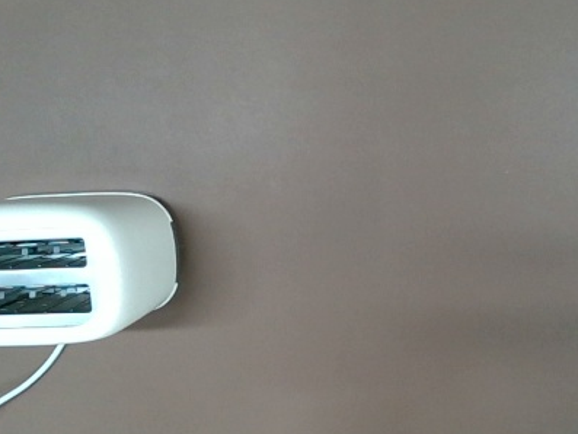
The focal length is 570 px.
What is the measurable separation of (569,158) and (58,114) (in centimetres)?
57.3

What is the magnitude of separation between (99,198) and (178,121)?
12.1cm

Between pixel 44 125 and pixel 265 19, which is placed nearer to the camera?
pixel 265 19

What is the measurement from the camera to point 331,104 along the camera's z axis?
63.1cm

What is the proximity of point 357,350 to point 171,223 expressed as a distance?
26.1cm

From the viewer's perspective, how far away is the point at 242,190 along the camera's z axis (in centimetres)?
65.2

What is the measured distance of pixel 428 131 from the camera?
62.1 cm

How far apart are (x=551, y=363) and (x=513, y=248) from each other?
0.478ft

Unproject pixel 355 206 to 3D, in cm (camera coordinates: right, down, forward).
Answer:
(7.7, -1.2, 63.8)

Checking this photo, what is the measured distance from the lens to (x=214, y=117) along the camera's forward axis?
0.649 metres

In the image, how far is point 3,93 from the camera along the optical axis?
0.676 meters

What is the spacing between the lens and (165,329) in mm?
678

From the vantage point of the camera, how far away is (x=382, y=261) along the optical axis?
0.639 metres

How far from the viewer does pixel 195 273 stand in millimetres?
667

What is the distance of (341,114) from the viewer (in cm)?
63.1

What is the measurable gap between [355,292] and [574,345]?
10.35 inches

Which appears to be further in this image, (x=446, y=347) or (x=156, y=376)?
(x=156, y=376)

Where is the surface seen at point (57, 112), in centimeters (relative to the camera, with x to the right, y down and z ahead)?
(-25.9, -11.5, 67.0)

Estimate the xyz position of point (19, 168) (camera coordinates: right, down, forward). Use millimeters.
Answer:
(-308, -54, 682)

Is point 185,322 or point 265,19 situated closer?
point 265,19

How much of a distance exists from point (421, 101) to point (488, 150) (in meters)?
0.092
